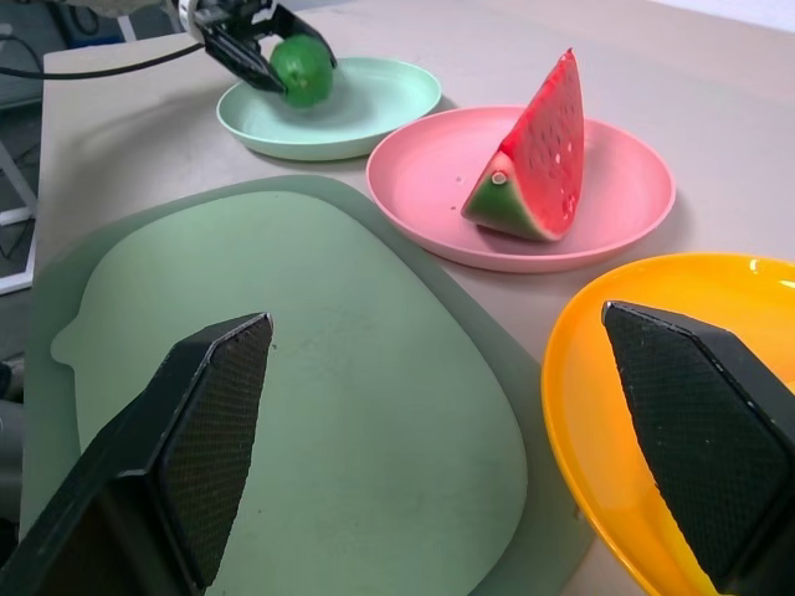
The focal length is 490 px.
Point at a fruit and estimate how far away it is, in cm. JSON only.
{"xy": [299, 58], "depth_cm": 39.1}
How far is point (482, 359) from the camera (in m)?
0.23
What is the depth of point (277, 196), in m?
0.34
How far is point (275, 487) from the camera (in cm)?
18.9
